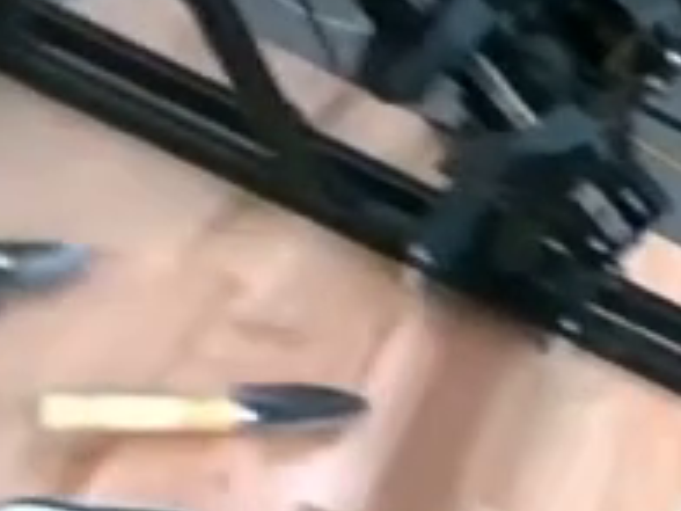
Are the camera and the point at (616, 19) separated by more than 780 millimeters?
nope
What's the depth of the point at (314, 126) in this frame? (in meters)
About 0.864 meters from the camera.
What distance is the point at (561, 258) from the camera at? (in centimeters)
77.5 centimeters from the camera.
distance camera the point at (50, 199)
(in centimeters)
Estimated at 73.2 centimeters.
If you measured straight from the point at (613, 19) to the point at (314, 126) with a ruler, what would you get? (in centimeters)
Estimated: 37.8 centimeters.
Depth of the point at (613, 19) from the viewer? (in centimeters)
The camera is 51.2 centimeters from the point at (613, 19).
